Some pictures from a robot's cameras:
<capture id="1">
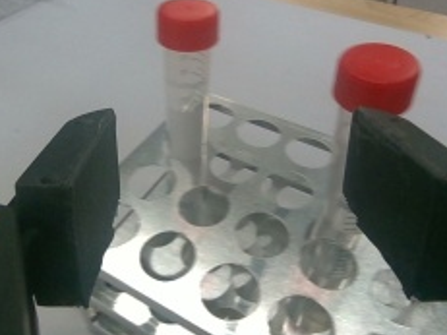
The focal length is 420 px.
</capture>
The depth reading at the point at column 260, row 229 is 6 inches.
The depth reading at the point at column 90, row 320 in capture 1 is 8 inches.
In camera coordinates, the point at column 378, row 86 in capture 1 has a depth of 4 inches.
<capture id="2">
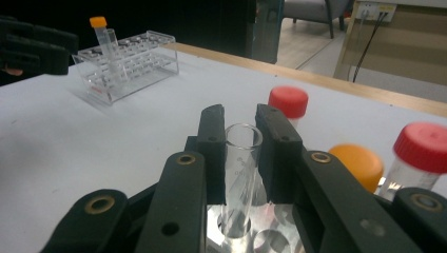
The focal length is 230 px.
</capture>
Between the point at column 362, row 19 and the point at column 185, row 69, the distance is 49 inches.
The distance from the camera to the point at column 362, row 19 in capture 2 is 50 inches.
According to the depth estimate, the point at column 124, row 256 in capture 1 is 5 inches from the camera.
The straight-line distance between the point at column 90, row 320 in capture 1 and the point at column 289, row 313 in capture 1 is 4 inches.
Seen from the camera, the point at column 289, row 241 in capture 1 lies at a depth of 6 inches.
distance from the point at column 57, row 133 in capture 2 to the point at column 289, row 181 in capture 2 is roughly 13 inches
